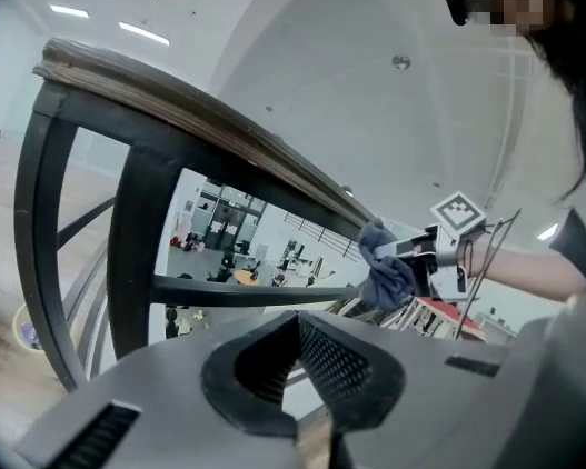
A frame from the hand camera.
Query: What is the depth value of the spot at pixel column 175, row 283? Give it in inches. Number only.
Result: 9
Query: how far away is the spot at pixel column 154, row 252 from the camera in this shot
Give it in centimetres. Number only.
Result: 18
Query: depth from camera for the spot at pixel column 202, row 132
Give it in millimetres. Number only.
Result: 156
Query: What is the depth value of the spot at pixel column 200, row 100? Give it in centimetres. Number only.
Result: 14
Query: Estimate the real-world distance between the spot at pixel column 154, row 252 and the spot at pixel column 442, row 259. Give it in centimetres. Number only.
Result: 39
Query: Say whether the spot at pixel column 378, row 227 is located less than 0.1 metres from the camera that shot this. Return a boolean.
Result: False
